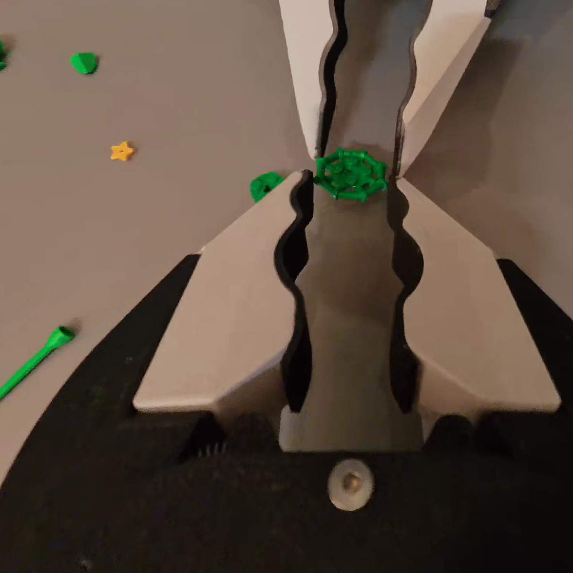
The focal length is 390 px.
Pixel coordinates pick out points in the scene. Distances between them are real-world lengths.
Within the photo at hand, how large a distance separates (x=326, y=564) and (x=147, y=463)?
29 millimetres

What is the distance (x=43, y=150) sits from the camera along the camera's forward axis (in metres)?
0.197

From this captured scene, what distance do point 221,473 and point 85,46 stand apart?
0.759 feet

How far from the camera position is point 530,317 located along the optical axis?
7.3 centimetres

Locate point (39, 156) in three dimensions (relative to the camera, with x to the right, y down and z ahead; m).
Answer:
(-0.111, -0.063, 0.197)

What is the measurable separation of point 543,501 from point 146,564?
4.7 centimetres

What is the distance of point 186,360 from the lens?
0.078 m

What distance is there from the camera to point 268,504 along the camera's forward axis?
0.181ft

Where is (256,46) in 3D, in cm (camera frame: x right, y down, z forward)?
(-1.5, -12.7, 19.2)

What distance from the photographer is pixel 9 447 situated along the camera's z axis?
173 millimetres

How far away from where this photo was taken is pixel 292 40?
13.3cm

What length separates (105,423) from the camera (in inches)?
2.81

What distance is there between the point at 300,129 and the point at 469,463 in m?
0.161

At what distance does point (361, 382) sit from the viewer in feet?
0.507

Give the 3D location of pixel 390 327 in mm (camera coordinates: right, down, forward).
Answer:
(43, 15, 156)

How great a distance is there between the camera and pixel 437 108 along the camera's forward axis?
12.8 cm
